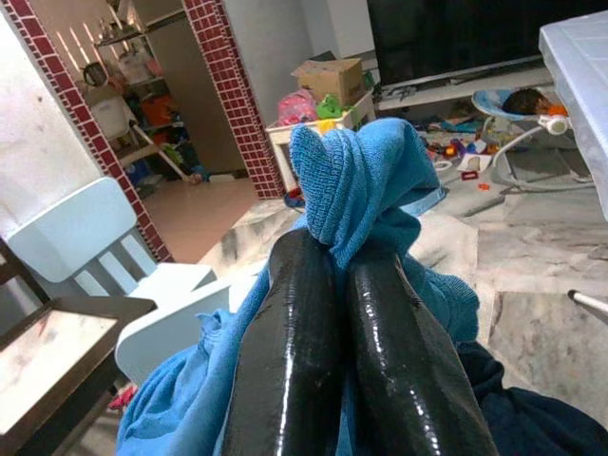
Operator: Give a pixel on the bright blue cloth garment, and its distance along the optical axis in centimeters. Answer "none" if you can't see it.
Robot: (366, 195), 8 centimetres
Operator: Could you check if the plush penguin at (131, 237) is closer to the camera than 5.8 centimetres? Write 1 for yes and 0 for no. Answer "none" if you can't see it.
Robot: none
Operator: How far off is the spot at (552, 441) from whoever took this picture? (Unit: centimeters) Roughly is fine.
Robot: around 24 centimetres
